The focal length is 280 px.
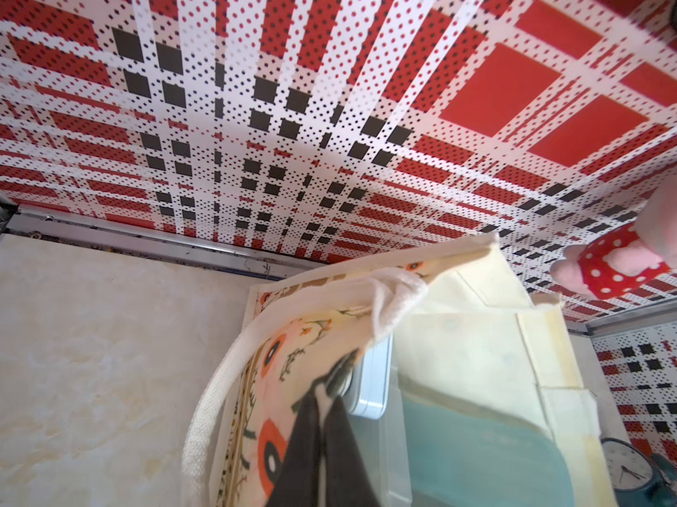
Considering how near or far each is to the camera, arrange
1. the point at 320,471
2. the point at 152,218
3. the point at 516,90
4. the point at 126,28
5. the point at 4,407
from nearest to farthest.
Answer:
the point at 320,471
the point at 126,28
the point at 516,90
the point at 4,407
the point at 152,218

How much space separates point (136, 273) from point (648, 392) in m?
1.038

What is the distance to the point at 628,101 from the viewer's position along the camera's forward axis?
27.4 cm

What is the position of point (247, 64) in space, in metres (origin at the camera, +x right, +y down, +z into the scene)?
(-0.078, -0.151, 0.237)

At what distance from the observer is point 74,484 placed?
0.284 m

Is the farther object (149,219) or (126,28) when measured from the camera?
(149,219)

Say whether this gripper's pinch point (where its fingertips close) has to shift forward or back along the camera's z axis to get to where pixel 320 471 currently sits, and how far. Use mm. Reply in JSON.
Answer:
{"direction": "back", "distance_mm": 25}

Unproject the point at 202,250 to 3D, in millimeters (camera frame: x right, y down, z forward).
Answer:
(-228, -4, 462)

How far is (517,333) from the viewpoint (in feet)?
0.946

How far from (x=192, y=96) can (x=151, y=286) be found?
10.19 inches

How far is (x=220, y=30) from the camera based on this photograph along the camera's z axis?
213 mm

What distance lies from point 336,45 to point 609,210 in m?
0.432

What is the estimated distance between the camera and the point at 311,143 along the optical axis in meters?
0.312

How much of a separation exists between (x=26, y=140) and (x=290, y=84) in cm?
30.5

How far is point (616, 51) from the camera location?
23.5cm

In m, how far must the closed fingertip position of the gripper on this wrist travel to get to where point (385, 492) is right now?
0.156

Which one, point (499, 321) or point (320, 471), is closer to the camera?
point (320, 471)

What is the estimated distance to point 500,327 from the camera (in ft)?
0.946

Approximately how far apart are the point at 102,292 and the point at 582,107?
0.577 metres

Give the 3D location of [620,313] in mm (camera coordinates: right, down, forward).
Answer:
(651, 130, 712)

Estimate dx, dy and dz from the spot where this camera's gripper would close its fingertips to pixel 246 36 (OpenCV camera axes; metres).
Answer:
(-0.067, -0.209, 0.122)

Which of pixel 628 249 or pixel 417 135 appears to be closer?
pixel 417 135

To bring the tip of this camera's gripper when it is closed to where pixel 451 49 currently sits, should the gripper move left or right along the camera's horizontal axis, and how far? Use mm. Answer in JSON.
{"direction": "right", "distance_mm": 95}

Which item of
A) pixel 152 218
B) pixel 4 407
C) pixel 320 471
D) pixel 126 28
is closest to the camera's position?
pixel 320 471

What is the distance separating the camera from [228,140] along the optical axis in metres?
0.305

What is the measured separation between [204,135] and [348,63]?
0.167 metres

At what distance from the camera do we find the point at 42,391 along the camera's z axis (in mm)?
302
